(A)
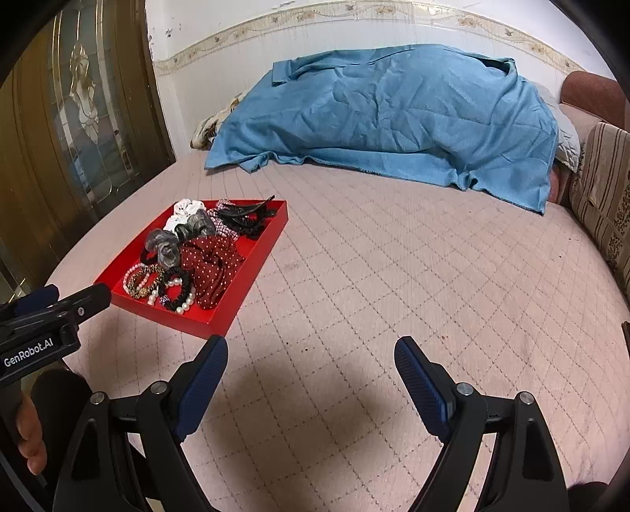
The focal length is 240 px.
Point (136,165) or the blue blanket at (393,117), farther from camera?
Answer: point (136,165)
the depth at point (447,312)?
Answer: approximately 22.8 cm
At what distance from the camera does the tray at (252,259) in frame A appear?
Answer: approximately 27.1 cm
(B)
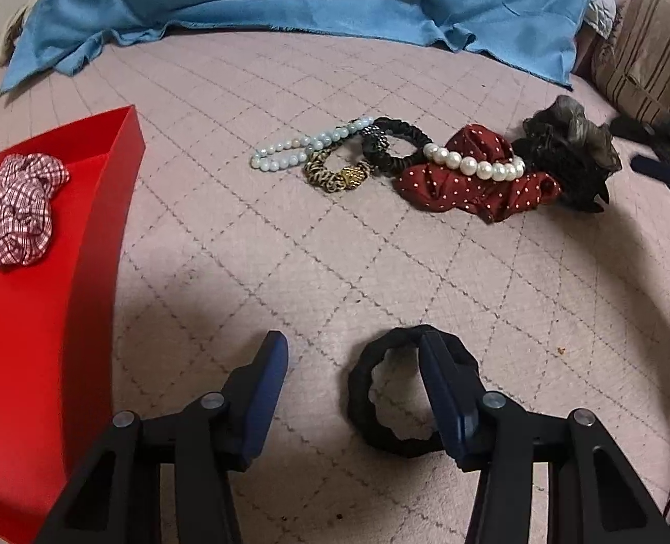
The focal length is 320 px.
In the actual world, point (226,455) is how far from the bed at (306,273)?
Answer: approximately 9.0 cm
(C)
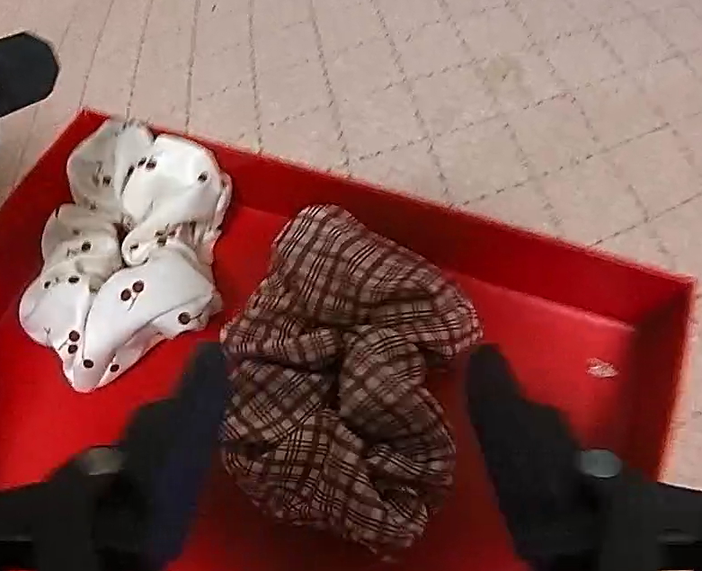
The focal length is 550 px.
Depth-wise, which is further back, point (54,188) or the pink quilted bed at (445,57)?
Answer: the pink quilted bed at (445,57)
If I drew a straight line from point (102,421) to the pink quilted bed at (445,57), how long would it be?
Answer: approximately 20.7 cm
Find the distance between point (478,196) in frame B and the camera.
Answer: approximately 16.4 cm
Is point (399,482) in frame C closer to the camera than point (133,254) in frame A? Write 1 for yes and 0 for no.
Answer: 1
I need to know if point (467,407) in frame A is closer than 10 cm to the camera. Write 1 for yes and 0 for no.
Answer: 1
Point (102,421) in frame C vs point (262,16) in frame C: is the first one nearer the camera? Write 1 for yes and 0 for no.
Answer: 1
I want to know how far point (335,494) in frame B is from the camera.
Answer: approximately 9.5 cm
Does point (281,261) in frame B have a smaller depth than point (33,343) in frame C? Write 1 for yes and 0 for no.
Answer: 1
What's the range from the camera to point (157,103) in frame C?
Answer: approximately 25.0 cm
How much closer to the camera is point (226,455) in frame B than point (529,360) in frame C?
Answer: 9.5 cm
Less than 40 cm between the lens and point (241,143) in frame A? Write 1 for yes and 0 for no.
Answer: 0
